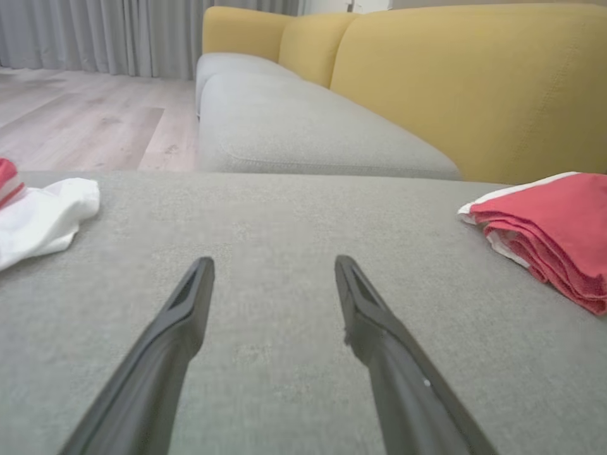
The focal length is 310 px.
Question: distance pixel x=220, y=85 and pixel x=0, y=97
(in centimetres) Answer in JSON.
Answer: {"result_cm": 183.1}

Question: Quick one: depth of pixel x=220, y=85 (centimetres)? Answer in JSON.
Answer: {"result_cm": 109.6}

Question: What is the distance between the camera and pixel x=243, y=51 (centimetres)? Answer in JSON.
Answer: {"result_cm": 246.7}

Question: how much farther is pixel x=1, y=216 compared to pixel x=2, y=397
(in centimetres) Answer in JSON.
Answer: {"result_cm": 7.1}

